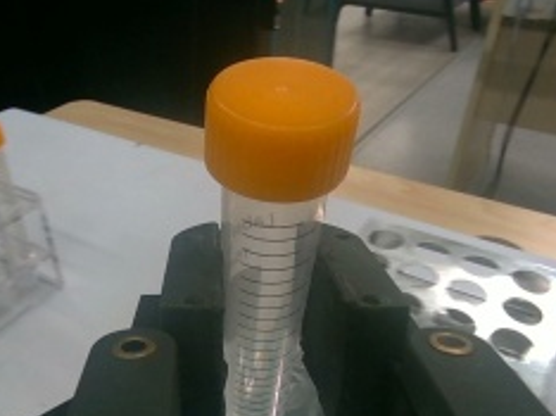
the orange cap at pixel (279, 101) broader than 4 cm
Write 1 for yes and 0 for no.
=> 0
Work out how far the orange cap at pixel (279, 101) is from the camera's viewpoint.
=> approx. 6.5 cm
